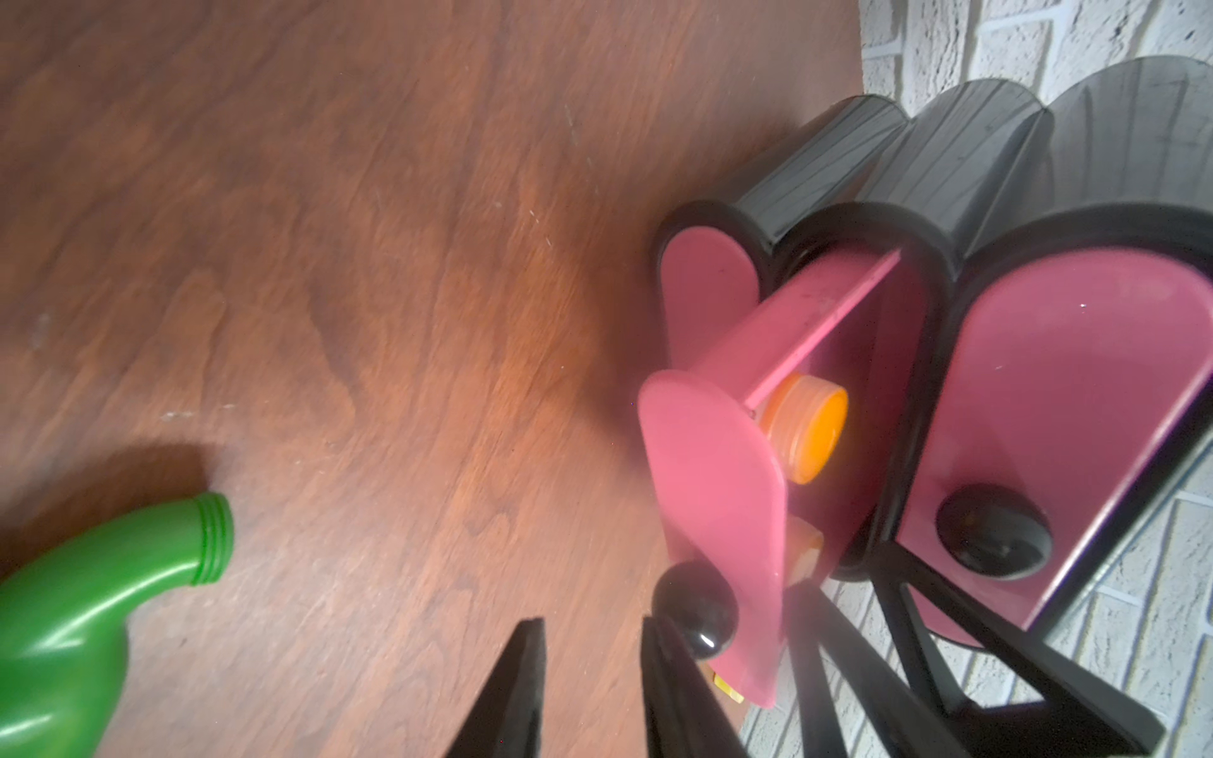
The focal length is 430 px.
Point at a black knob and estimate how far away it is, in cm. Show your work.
Location: (992, 527)
Opposite edges: (976, 572), (1013, 490)
Span in pixels = √((1013 - 976)² + (572 - 490)²) = 90 px
True span ≈ 3.1 cm
Depth = focal length × true span / span in pixels = 430 × 3.1 / 90 = 14.8 cm
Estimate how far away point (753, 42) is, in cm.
22.8
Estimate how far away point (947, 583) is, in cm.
15.4
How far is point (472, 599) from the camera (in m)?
0.186
